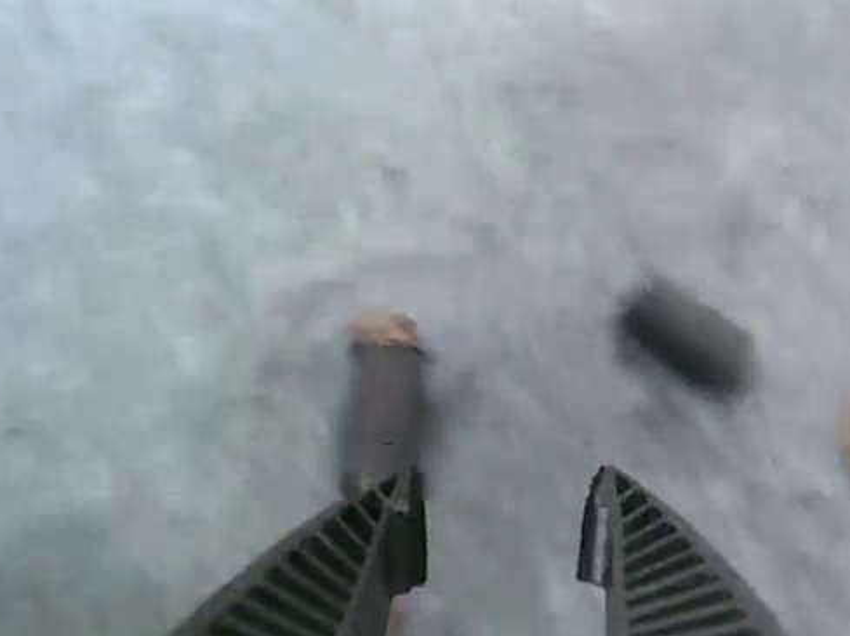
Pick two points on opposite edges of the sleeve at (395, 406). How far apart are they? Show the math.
True span ≈ 2.0 cm
Opposite edges: (344, 402), (427, 409)
Span in the image = sqrt((427 - 344)^2 + (409 - 402)^2) = 83 px
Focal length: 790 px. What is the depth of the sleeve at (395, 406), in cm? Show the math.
Depth = focal length * true span / span in the image = 790 * 2.0 / 83 = 19.0 cm
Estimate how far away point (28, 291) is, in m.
0.202
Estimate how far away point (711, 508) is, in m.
0.190
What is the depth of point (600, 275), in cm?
21.8
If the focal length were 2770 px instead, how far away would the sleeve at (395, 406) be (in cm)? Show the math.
Depth = focal length * true span / span in the image = 2770 * 2.0 / 83 = 66.7 cm
